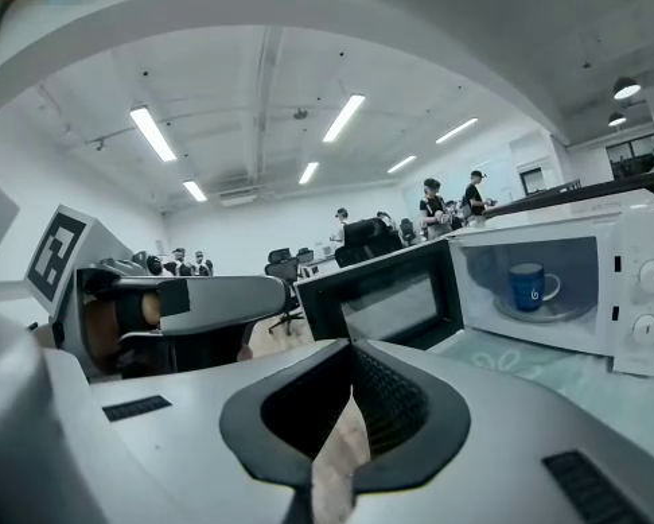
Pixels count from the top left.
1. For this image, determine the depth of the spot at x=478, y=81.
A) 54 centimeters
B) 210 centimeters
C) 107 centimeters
C
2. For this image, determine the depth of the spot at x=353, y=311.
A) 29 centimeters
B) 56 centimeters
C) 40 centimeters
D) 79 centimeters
C
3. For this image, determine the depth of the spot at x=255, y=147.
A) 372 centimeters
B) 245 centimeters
A
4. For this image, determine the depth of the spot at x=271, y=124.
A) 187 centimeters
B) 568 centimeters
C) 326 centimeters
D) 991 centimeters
C
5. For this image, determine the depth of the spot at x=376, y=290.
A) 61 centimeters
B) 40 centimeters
B
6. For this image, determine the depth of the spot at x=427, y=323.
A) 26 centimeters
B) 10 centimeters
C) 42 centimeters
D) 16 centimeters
C
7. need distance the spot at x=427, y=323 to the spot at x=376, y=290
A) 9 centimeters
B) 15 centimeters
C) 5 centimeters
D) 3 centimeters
B
